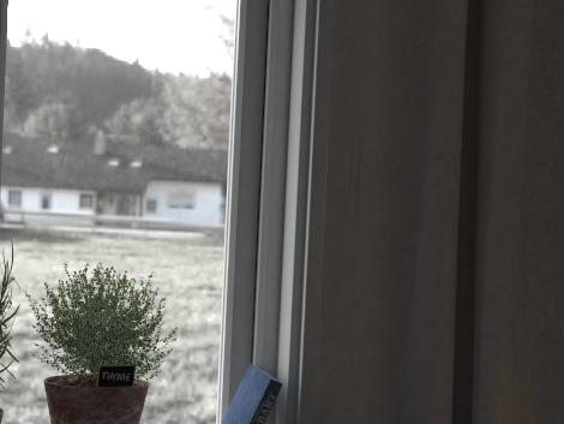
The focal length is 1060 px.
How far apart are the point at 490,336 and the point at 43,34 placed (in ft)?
2.66

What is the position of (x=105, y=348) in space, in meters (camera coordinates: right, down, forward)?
(-0.25, 0.19, 1.48)

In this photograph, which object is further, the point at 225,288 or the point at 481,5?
the point at 225,288

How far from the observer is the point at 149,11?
1.69 meters

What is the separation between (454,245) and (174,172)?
1.50 ft

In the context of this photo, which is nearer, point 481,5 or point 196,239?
point 481,5

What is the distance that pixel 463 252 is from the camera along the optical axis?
1623mm

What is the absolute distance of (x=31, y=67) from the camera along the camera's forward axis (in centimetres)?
164

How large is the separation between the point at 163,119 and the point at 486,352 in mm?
611

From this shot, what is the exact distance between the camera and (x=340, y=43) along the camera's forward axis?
155cm

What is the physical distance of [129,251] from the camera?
5.50 ft

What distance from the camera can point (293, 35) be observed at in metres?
1.69

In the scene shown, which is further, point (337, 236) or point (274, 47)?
point (274, 47)

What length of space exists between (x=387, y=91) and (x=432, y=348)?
37 cm

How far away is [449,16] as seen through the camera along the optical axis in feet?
5.07

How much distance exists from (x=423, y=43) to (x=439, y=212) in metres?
0.24

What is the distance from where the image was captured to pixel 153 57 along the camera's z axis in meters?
1.69

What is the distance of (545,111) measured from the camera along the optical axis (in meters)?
1.62

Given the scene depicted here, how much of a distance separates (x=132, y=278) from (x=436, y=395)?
50 centimetres

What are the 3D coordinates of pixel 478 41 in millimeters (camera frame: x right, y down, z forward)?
(286, -250, 1626)

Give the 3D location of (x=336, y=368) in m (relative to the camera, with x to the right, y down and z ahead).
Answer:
(0.08, 0.23, 1.54)
